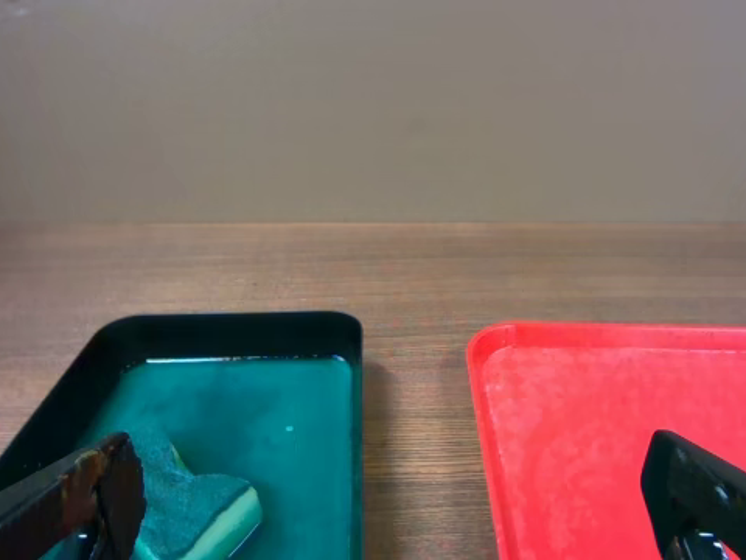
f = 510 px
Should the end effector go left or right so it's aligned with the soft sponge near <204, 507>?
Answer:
left
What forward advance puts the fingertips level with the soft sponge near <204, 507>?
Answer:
roughly 9.6 centimetres
